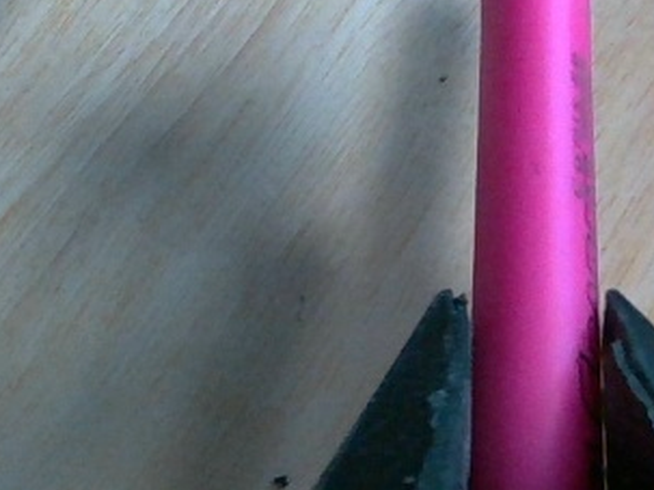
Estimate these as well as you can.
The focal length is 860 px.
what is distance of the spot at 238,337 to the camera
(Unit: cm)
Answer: 17.0
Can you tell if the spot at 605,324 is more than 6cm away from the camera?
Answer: yep
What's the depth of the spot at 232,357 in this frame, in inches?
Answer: 6.7
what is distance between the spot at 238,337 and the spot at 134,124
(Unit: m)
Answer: 0.049
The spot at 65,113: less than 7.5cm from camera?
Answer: nope
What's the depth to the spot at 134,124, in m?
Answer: 0.179
